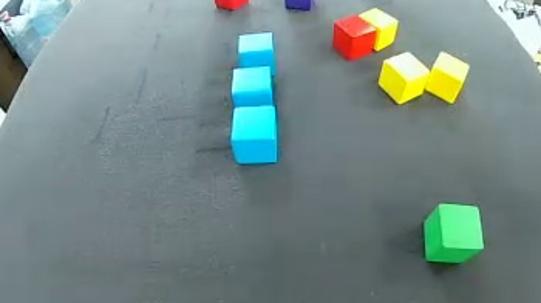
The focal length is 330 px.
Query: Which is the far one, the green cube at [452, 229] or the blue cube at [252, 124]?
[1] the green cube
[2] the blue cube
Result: 2
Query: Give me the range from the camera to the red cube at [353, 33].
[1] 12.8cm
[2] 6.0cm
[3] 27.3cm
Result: 3
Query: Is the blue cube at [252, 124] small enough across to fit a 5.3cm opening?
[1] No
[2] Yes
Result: 2
